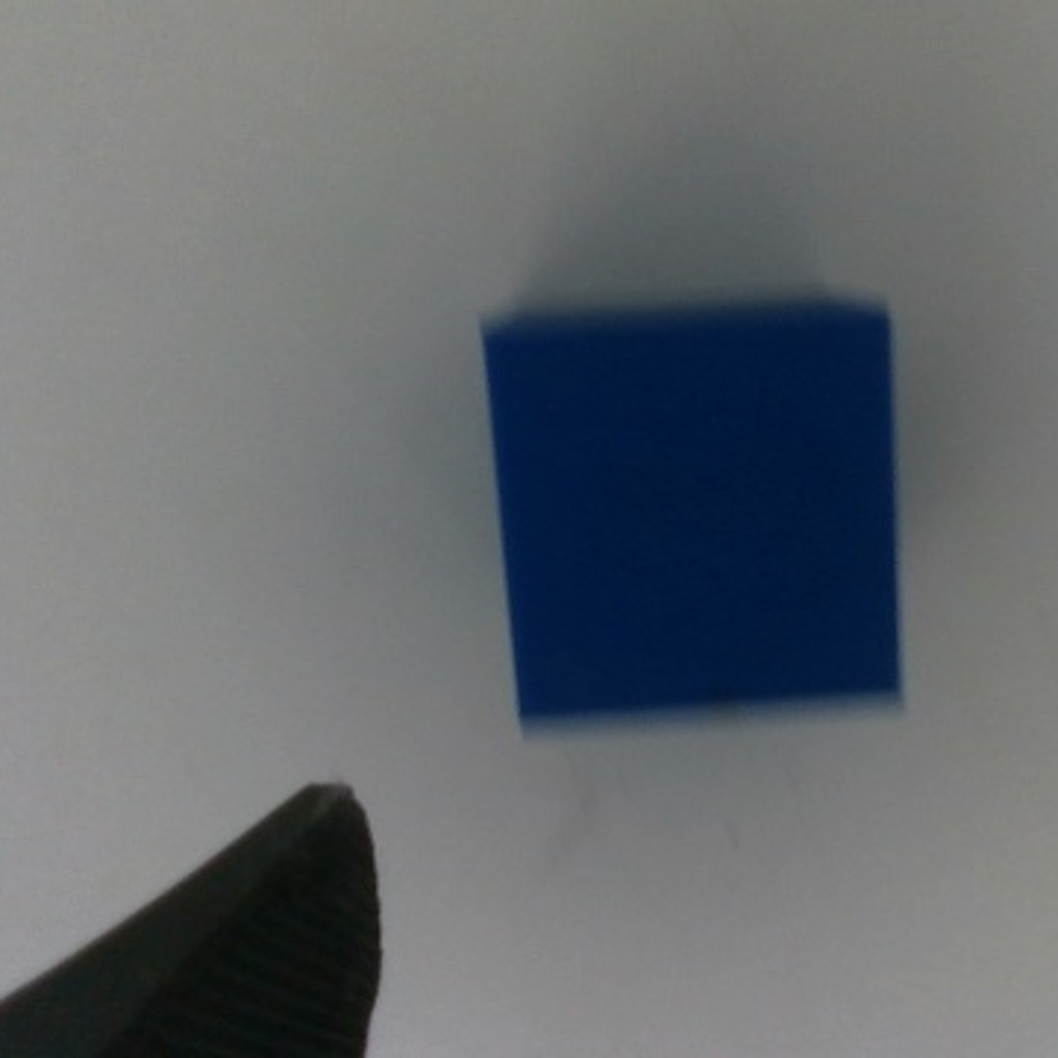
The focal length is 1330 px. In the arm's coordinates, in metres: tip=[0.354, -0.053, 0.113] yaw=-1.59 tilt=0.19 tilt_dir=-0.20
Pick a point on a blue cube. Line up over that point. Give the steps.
Blue cube: pixel (689, 421)
Where the gripper would land: (748, 702)
Offset right in the picture ≈ -0.008 m
Offset up in the picture ≈ 0.037 m
Picture right, in the arm's axes = (cos(yaw), sin(yaw)) = (cos(-1.59), sin(-1.59)) = (-0.019, -1.000)
Picture up, in the arm's axes = (-sin(yaw), cos(yaw)) = (1.000, -0.019)
Move = offset right × picture right + offset up × picture up = -0.008 × (-0.019, -1.000) + 0.037 × (1.000, -0.019) = (0.037, 0.007) m
Target = tip + move = (0.354, -0.053) + (0.037, 0.007) = (0.391, -0.046) m
Length of the move = √(0.037² + 0.007²) = 0.038 m
Lined up to begin with (within 0.02 m)? 0.038 ≥ 0.02, so no
